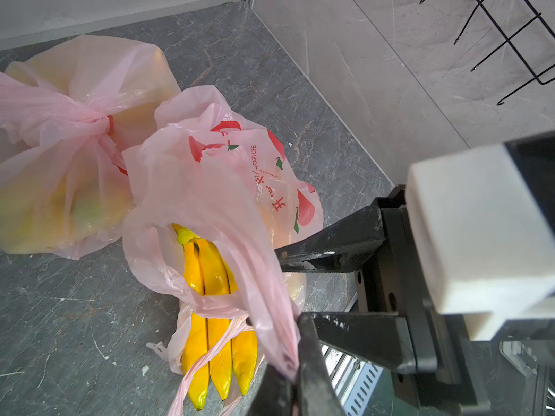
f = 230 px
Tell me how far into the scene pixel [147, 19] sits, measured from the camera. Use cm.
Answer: Somewhere near 50.4 centimeters.
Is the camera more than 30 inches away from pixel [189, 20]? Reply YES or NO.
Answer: NO
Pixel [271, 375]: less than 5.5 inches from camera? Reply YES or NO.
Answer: YES
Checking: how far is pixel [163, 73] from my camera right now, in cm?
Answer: I'd say 33.4 centimeters.
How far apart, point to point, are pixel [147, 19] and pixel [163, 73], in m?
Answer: Roughly 0.287 meters in a straight line.
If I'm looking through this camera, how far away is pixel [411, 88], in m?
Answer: Maybe 0.511 meters.
